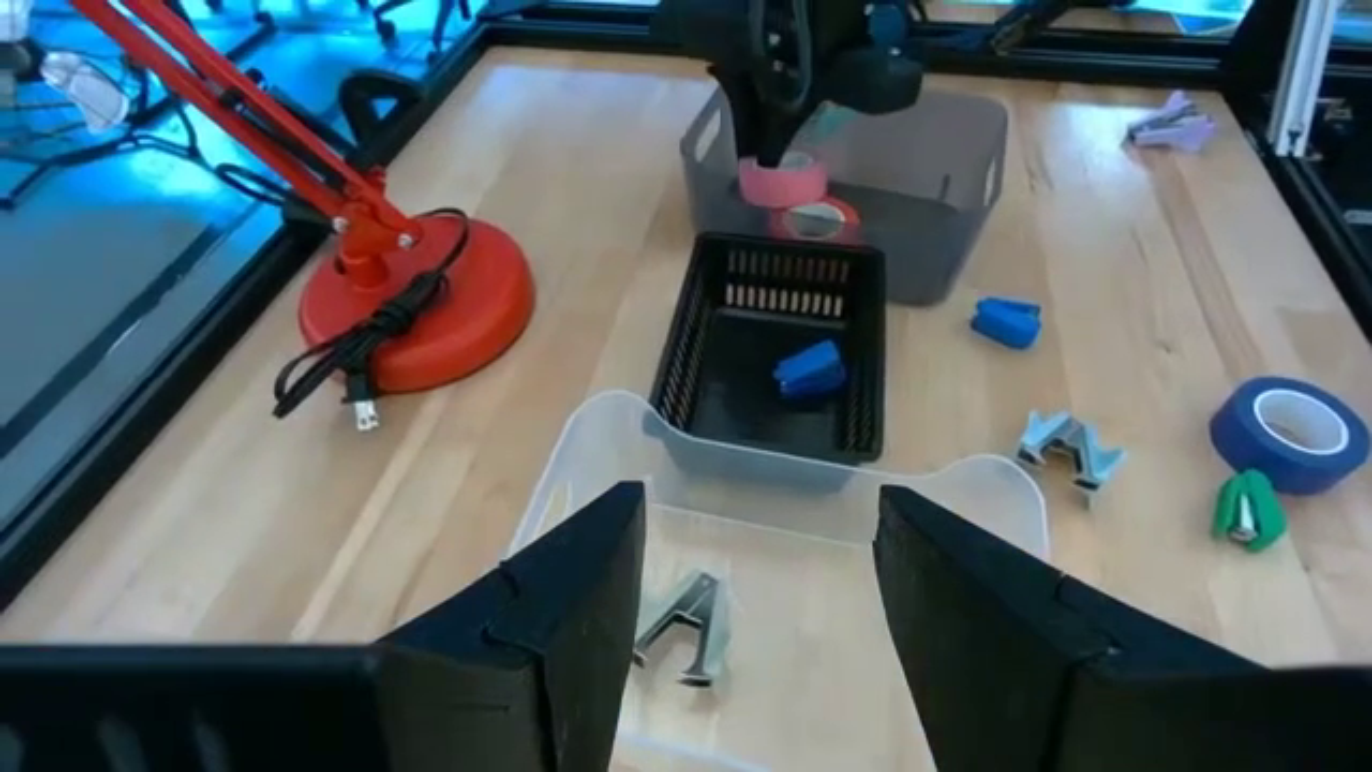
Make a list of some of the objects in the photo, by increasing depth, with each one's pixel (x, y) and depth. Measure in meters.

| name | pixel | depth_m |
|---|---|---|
| clear plastic bin | [813, 678] | 0.307 |
| gray metal clip | [699, 603] | 0.324 |
| green clip | [1248, 509] | 0.339 |
| blue tape roll | [1298, 434] | 0.360 |
| light blue clip | [1062, 432] | 0.369 |
| blue plastic clip | [815, 369] | 0.395 |
| red desk lamp | [399, 303] | 0.405 |
| blue plastic clip | [1012, 322] | 0.424 |
| black plastic basket | [744, 305] | 0.452 |
| red tape roll | [828, 219] | 0.458 |
| gray plastic bin | [922, 181] | 0.538 |
| purple clip | [1177, 123] | 0.572 |

